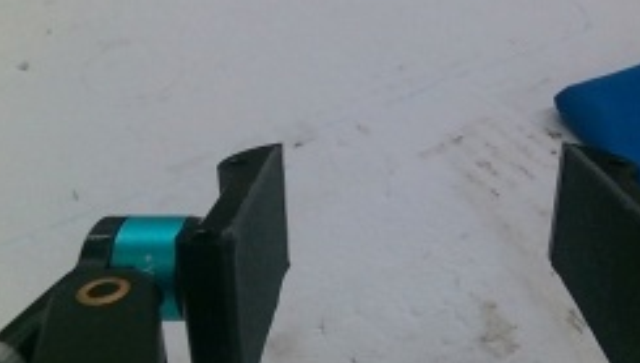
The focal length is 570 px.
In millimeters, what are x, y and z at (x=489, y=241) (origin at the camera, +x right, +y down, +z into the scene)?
(69, 24, 226)

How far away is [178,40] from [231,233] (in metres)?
0.265

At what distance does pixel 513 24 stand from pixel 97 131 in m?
0.247

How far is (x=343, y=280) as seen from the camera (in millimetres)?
212

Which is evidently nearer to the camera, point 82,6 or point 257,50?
point 257,50

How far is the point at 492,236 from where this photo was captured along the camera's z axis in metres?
0.228

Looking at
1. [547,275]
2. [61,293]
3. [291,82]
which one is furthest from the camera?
[291,82]

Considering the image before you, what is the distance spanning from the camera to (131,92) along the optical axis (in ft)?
0.947

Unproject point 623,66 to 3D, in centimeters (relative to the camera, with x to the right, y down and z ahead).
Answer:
(17.9, -6.8, 31.8)

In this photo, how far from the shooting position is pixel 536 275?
21.4cm

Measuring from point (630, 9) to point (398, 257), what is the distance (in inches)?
10.94

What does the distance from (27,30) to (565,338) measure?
0.312 metres

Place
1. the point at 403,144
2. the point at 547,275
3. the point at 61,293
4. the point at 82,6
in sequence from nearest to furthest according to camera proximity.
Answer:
1. the point at 61,293
2. the point at 547,275
3. the point at 403,144
4. the point at 82,6

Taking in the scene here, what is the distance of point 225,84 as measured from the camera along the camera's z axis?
11.61 inches

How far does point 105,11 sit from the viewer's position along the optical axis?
34.1 centimetres

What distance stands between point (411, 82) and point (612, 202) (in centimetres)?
22.3

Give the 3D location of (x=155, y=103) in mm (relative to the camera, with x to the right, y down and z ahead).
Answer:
(-79, -38, 284)

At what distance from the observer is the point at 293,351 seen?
193mm

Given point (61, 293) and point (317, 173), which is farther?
point (317, 173)

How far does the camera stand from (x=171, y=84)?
29.4 centimetres

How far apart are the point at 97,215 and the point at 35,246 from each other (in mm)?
24

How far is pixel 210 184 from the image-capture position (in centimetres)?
24.6
